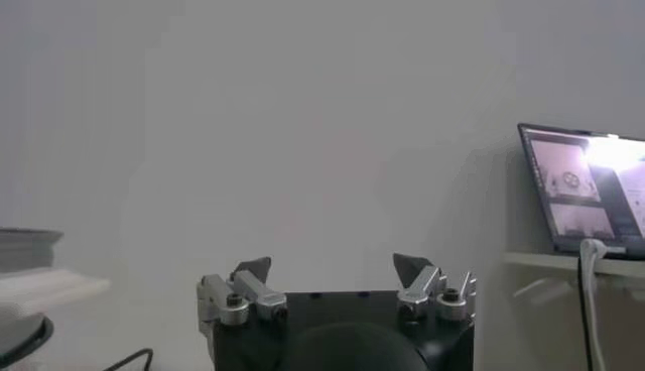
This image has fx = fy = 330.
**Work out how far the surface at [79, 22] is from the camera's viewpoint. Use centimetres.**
54.7

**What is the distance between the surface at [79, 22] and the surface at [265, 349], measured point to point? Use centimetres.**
66.3

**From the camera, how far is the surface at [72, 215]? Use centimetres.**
52.5

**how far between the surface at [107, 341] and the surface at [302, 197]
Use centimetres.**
38.3

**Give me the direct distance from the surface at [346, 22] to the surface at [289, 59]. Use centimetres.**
14.2

